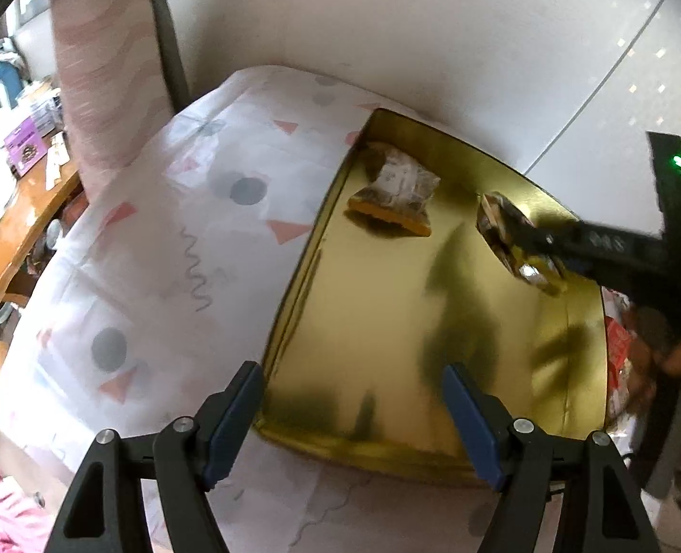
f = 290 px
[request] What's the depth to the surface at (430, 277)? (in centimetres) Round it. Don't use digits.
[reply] twenty-three centimetres
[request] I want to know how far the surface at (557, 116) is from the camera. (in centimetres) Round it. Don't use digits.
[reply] twenty-six centimetres
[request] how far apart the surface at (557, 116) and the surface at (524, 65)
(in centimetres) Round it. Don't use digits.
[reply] eight centimetres
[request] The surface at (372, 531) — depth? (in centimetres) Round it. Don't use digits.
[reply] fourteen centimetres
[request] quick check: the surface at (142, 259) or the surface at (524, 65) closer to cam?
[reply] the surface at (142, 259)
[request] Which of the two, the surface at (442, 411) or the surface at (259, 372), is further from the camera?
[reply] the surface at (442, 411)
